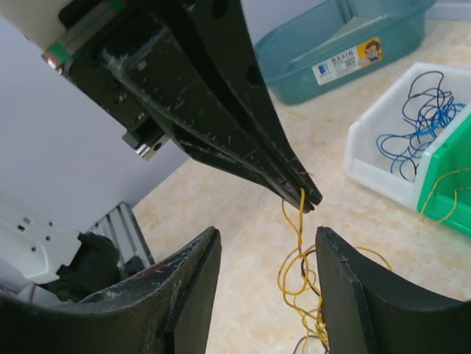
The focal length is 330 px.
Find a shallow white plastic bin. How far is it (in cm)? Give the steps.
Pixel: (399, 132)
Endpoints: (370, 188), (449, 66)
Span in the image = √((449 - 370)² + (188 - 66)²) = 145 px
Real span ≈ 18.7 cm
Distance = focal length · real span / span in the image = 330 · 18.7 / 145 = 42.6 cm
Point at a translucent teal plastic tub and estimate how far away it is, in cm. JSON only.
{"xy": [342, 23], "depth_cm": 81.3}
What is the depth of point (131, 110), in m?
0.134
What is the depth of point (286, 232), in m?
0.476
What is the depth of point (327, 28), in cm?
80.3
